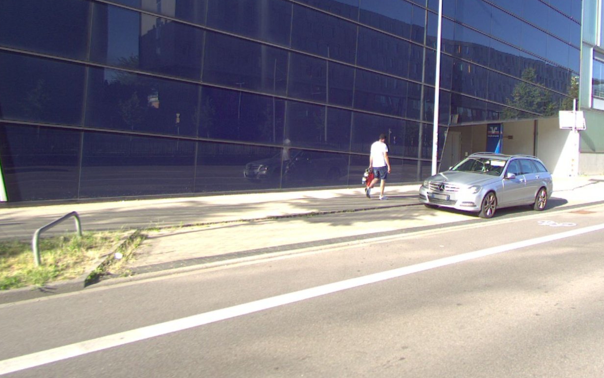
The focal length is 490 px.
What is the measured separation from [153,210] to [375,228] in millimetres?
4459

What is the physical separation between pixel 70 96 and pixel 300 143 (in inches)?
248

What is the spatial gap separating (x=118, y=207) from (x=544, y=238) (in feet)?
27.0

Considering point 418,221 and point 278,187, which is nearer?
point 418,221

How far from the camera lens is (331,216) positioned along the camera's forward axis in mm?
10480

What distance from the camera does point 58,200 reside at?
33.4 ft

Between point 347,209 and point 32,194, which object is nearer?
point 32,194

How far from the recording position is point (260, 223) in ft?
30.6

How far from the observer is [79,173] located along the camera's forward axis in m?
10.5

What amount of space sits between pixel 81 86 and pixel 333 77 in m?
7.43

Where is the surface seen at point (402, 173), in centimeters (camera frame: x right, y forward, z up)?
(355, 1715, 54)

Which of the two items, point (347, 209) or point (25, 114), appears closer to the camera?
point (25, 114)

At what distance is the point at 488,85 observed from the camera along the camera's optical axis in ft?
66.5

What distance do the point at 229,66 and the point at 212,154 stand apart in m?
2.24

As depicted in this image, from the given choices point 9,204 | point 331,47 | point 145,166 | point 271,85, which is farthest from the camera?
point 331,47

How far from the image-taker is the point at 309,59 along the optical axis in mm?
14122

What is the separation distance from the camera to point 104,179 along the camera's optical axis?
10.8 metres

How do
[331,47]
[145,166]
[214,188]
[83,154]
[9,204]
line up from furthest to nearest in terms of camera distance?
1. [331,47]
2. [214,188]
3. [145,166]
4. [83,154]
5. [9,204]

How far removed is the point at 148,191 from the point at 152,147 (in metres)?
1.00

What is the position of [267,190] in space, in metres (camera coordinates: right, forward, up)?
(-0.96, 13.57, -0.02)

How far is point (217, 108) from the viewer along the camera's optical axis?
12.4m

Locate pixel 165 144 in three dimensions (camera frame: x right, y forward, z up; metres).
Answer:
(-3.25, 11.51, 1.03)

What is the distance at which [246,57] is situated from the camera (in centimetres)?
1277
